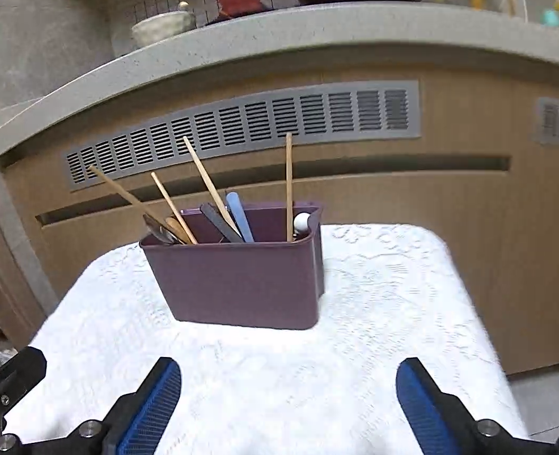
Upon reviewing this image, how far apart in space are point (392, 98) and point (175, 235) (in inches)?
12.86

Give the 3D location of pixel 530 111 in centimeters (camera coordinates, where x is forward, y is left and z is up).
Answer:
(36.0, -36.9, 19.1)

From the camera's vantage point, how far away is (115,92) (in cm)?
41.0

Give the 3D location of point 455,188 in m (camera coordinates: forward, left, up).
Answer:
(0.437, -0.261, 0.066)

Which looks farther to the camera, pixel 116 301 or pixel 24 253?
pixel 24 253

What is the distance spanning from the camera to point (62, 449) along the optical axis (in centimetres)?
5.6

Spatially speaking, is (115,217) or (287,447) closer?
(287,447)

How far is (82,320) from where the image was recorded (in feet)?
1.305

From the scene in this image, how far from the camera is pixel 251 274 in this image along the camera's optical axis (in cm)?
31.4

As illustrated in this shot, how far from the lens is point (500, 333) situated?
1.811 feet

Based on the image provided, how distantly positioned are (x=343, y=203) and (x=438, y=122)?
0.612ft

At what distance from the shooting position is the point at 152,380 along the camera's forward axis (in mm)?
92

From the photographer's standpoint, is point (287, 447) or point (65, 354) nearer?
point (287, 447)

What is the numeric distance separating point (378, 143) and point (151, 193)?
14.34 inches

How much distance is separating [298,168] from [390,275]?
0.200 meters

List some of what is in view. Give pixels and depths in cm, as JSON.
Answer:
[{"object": "light blue handle", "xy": [240, 215], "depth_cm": 35.5}]

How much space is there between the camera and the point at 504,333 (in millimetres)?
550

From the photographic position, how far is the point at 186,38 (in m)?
0.369
